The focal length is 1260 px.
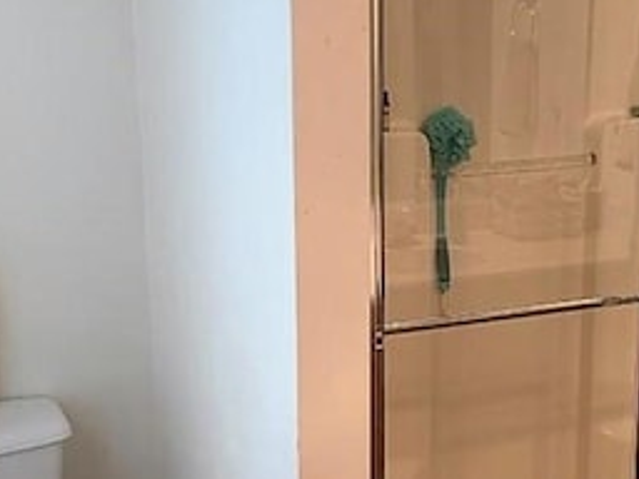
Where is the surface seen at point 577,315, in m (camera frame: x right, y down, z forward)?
(0.60, 0.18, 2.87)

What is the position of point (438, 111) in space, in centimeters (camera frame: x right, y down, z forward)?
(26, -28, 273)

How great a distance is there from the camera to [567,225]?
2.84 m

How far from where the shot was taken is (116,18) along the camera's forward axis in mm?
2604

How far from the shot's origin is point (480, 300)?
2.65 metres

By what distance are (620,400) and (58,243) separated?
1.29 meters

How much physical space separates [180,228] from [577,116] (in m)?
0.96

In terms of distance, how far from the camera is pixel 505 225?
9.15 feet

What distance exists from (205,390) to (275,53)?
2.68ft

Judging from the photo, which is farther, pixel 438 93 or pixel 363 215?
pixel 438 93

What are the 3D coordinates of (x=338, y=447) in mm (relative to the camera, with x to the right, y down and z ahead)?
(29, 315, 1914)

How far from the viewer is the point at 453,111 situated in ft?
9.03

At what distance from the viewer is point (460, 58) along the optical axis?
276 cm

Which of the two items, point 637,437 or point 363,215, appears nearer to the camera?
point 363,215

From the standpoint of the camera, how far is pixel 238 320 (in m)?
2.13

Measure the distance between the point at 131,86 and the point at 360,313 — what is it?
983 millimetres

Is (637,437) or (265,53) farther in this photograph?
(637,437)

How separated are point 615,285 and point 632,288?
0.10 metres

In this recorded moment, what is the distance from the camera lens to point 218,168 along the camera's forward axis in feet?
7.08

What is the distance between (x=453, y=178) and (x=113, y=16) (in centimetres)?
77

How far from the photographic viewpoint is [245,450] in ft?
7.10
